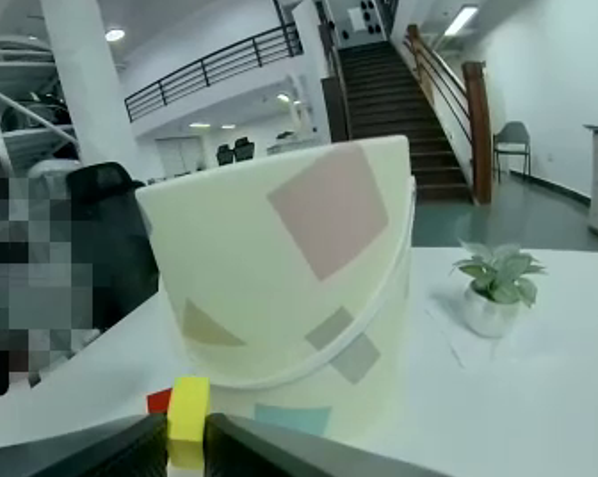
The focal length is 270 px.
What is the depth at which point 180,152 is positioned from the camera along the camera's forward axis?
5.935 metres

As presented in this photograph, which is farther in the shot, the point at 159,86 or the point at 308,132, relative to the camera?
the point at 159,86

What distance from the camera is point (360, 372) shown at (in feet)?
0.468

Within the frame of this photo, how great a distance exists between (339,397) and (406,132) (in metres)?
3.627

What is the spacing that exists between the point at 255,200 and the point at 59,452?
105 millimetres

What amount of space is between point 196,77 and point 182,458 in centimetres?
706.3

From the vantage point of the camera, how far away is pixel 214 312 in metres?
0.122

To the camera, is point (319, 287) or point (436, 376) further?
point (436, 376)

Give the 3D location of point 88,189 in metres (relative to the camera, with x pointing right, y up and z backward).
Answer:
(-0.934, 0.269, -0.988)

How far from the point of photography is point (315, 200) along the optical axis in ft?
0.347

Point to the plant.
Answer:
[493, 282]

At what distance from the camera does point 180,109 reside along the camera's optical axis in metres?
5.781

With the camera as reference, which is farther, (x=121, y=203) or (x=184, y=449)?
(x=121, y=203)

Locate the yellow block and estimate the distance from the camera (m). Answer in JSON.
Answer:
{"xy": [189, 415], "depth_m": 0.085}

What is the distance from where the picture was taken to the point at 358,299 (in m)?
0.126

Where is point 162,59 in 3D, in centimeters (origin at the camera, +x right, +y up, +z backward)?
(-283.6, 445.4, -546.4)

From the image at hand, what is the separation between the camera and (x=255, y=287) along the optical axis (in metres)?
0.114

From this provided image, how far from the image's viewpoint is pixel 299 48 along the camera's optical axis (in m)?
5.763

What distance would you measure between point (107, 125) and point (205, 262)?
152.7 centimetres

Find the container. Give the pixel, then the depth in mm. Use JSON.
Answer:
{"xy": [294, 282], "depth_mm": 114}
